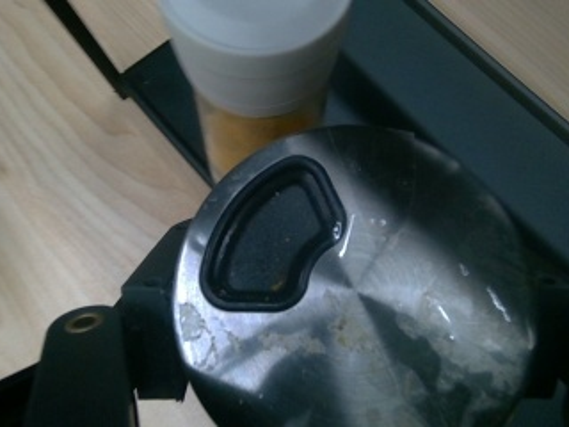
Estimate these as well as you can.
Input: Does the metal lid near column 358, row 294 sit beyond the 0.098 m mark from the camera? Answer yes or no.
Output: No
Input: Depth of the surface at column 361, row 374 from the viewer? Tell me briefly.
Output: Roughly 0.064 m from the viewpoint.
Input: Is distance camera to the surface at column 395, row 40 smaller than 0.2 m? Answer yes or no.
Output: No
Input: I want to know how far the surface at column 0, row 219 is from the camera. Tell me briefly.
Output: The camera is 0.248 m from the surface at column 0, row 219.
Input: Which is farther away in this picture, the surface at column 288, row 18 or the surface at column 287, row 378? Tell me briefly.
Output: The surface at column 288, row 18 is the farther one.
